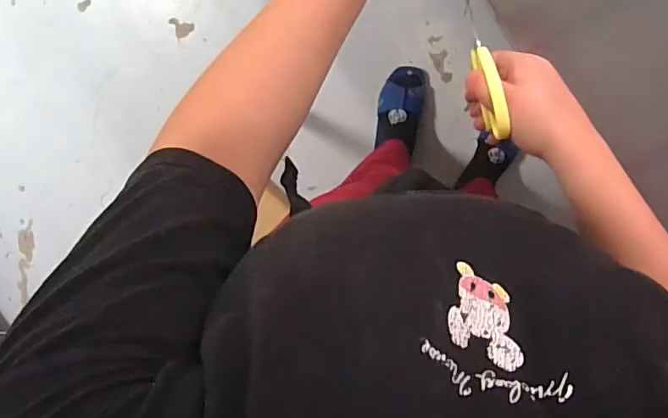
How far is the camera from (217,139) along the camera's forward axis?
31.7 centimetres

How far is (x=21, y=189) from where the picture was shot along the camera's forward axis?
1.612 meters

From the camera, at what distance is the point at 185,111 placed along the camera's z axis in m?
0.319

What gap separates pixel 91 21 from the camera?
137.0cm

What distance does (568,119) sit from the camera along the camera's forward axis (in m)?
0.349

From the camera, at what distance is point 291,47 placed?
1.076 ft

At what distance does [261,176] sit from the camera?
34.5 cm

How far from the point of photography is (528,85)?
0.348 m

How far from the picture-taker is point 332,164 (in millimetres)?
1350
